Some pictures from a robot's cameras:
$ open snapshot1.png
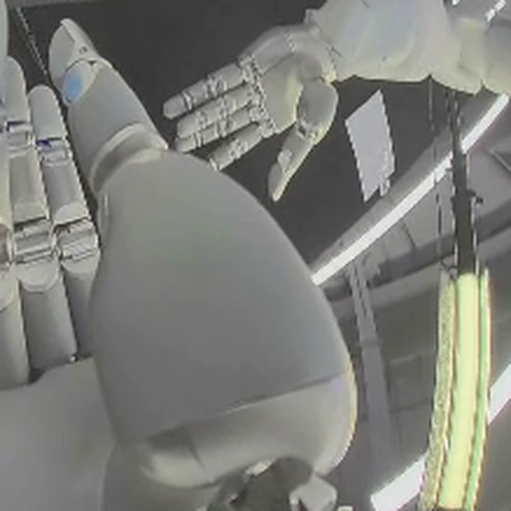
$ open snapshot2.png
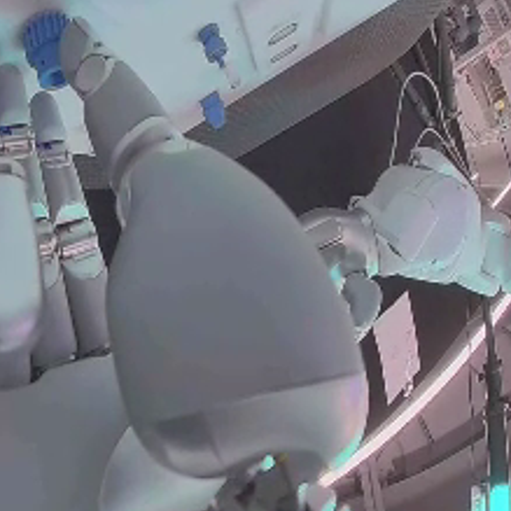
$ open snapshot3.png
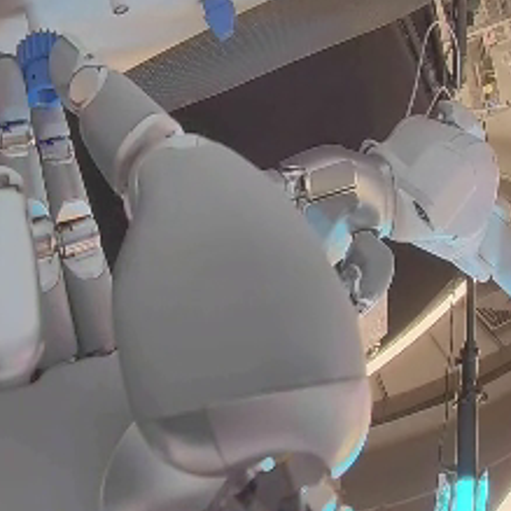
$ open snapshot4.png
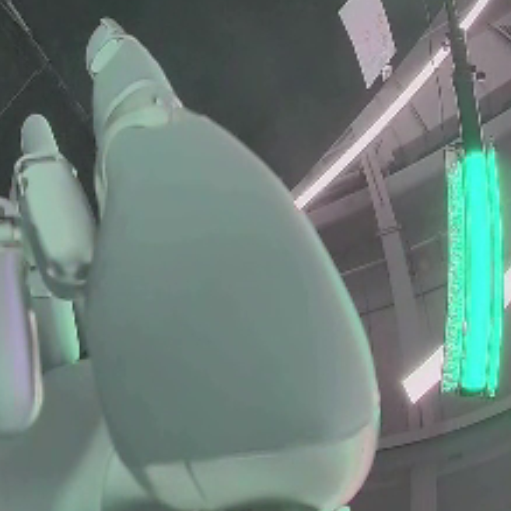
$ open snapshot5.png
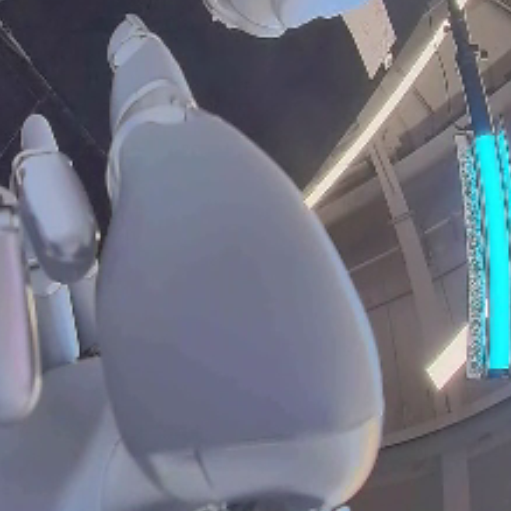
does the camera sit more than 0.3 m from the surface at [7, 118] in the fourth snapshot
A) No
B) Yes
B
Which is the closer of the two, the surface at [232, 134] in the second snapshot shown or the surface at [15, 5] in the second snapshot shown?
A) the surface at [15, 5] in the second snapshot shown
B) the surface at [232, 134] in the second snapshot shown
A
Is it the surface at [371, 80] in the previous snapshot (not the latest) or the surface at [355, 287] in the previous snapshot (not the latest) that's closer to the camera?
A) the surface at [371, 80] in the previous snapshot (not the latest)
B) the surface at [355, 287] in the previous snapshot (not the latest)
A
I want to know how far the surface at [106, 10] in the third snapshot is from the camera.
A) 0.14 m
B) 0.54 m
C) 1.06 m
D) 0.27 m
A
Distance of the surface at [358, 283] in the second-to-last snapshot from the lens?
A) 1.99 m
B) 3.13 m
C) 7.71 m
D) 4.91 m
B
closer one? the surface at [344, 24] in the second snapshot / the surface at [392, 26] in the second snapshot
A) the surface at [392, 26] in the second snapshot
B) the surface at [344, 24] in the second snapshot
B
